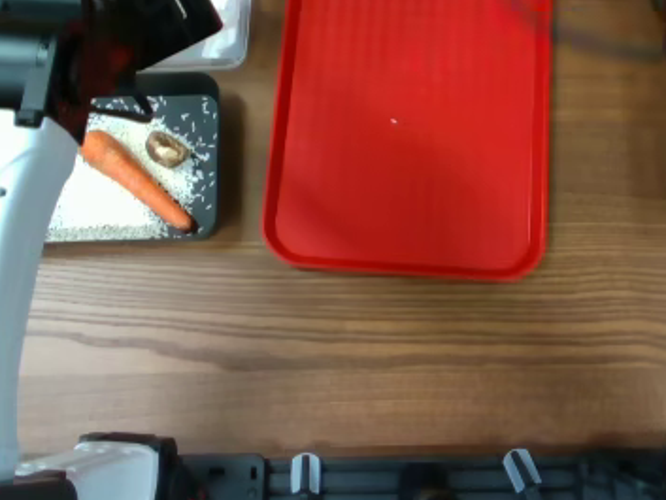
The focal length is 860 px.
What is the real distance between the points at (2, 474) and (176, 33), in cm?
32.5
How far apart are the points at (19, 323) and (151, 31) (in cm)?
25.7
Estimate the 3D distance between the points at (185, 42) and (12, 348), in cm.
26.9
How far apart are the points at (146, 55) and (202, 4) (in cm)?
5.6
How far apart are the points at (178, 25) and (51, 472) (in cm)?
30.9
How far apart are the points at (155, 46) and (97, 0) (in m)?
0.070
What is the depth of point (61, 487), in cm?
45.3
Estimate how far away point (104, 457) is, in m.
0.604
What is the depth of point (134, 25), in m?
0.589
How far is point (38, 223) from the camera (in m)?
0.451
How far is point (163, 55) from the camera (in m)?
0.627
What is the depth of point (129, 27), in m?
0.575
